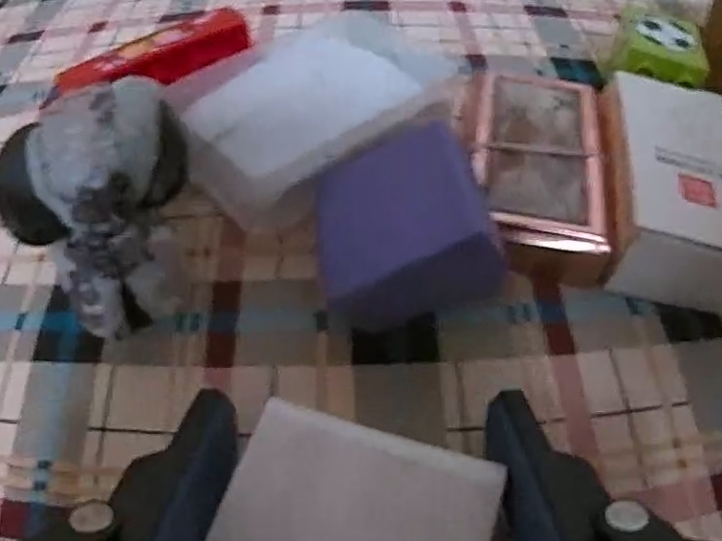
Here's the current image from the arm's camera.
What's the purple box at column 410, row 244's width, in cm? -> Approximately 3.9 centimetres.
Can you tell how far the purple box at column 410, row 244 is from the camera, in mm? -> Approximately 126 millimetres.
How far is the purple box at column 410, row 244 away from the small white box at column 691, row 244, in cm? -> Approximately 7.1 centimetres.
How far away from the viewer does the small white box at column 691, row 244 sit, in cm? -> Approximately 12.8 centimetres.
